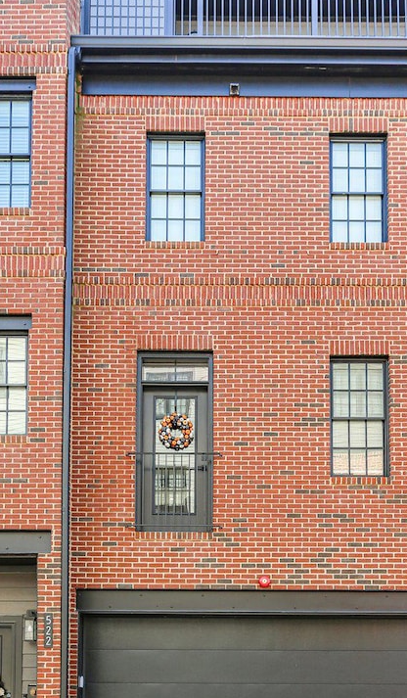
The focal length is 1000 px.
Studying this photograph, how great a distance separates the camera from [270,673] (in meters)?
12.7

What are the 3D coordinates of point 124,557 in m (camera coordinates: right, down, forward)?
(-1.01, 2.67, 12.71)

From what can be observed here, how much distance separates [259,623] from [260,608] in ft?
0.96

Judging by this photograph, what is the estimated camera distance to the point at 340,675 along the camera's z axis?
500 inches

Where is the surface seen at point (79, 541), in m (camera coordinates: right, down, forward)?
(-1.58, 2.47, 12.72)

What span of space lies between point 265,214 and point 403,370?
9.13ft

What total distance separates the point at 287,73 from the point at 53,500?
21.5 feet

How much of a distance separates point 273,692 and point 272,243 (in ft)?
19.3

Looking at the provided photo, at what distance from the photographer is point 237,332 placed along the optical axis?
13.3m

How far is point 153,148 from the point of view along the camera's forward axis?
45.4 ft

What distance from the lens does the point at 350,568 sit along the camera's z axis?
41.6ft

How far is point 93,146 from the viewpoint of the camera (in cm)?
1368

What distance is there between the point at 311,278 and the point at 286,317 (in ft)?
2.07

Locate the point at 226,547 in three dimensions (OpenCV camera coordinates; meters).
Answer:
(0.29, 2.55, 12.74)

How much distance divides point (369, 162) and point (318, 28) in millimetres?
2279

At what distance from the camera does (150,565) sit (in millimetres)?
12693

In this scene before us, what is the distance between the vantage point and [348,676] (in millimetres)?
12690

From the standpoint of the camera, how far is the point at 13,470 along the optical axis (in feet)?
40.8
